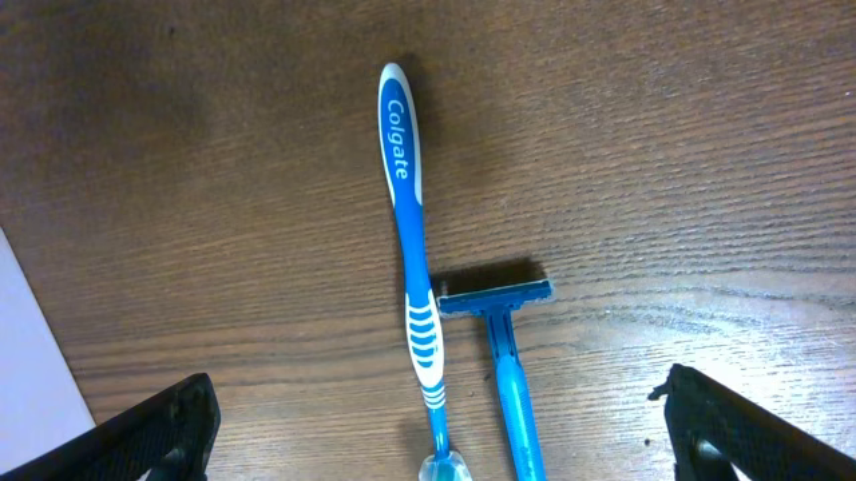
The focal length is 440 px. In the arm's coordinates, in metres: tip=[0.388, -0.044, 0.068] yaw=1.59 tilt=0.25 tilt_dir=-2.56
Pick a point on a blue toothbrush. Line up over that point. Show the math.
Blue toothbrush: at (430, 362)
Going straight down, the gripper lands at: (449, 296)
Gap right in the image ≈ -0.006 m
Gap up in the image ≈ -0.026 m
Image right, in the arm's axes = (cos(yaw), sin(yaw)) = (cos(1.59), sin(1.59)) = (-0.019, 1.000)
Image up, in the arm's axes = (-sin(yaw), cos(yaw)) = (-1.000, -0.019)
Move = gap right × image right + gap up × image up = -0.006 × (-0.019, 1.000) + (-0.026) × (-1.000, -0.019) = (0.026, -0.006) m
Target = tip + move = (0.388, -0.044) + (0.026, -0.006) = (0.414, -0.050) m
Distance to move = √(0.026² + (-0.006)²) = 0.027 m
Lined up already (within 0.02 m)? 0.027 ≥ 0.02, so no
